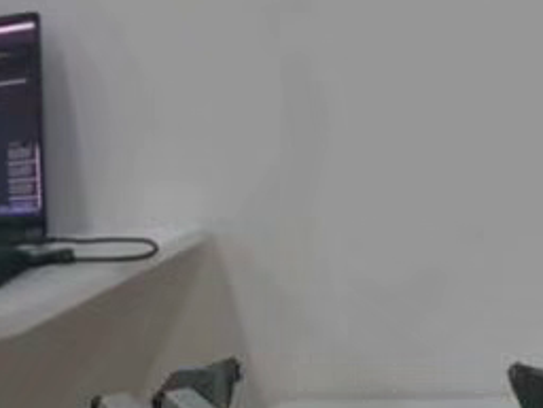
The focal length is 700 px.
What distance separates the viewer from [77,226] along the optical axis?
0.887 m

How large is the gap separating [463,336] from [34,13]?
0.622 metres

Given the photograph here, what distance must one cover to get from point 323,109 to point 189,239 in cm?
20.9

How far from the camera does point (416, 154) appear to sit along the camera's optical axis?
74.1 centimetres

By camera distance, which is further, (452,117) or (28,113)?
(28,113)

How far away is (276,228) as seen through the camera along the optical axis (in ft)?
2.627

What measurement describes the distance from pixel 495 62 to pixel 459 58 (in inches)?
1.49

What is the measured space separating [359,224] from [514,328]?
0.657 feet

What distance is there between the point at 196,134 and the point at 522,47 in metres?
0.377

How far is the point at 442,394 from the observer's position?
74.7 cm

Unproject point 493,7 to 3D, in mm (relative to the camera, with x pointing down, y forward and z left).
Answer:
(-204, 701, -231)

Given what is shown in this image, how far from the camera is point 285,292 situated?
2.632 ft

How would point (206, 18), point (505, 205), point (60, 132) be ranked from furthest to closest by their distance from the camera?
point (60, 132)
point (206, 18)
point (505, 205)

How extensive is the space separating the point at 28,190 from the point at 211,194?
0.721 ft

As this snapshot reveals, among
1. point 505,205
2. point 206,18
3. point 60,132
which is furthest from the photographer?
point 60,132

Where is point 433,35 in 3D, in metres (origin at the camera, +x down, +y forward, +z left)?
(-0.179, 0.725, -0.173)

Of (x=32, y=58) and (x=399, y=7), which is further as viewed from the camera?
(x=32, y=58)

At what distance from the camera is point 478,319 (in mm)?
731

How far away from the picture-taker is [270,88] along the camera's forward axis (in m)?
0.791

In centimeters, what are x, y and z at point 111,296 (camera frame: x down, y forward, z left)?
(11.1, 87.4, 19.1)

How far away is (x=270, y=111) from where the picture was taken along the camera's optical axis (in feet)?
2.601

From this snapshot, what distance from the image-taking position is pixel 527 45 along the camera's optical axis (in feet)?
2.273

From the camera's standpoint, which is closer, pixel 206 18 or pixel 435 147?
pixel 435 147
